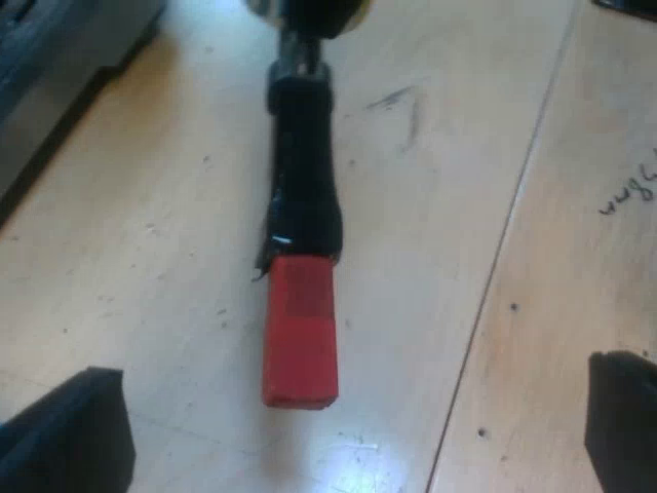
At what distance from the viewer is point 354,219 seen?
13.83 inches

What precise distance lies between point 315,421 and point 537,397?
11.0cm

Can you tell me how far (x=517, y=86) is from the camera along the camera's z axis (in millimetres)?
402

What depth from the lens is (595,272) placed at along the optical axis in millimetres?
342

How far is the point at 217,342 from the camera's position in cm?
31.3

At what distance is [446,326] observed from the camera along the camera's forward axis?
324 mm

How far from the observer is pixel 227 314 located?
0.320 meters

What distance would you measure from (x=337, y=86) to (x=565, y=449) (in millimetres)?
248

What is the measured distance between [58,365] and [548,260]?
10.23 inches

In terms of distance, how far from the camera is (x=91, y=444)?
0.105 m

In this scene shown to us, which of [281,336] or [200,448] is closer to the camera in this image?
[281,336]

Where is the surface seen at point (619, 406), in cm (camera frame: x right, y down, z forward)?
(4.8, 2.4, 10.6)

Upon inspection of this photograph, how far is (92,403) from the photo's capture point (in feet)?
0.344

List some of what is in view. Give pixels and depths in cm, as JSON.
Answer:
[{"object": "holder", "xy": [300, 205], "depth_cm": 20.2}]

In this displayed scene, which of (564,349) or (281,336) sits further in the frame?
(564,349)

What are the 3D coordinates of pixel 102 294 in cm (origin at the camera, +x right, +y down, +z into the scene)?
(-12.1, 1.6, 32.2)

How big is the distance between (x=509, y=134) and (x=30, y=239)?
0.282 m

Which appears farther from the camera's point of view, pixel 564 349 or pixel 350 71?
pixel 350 71
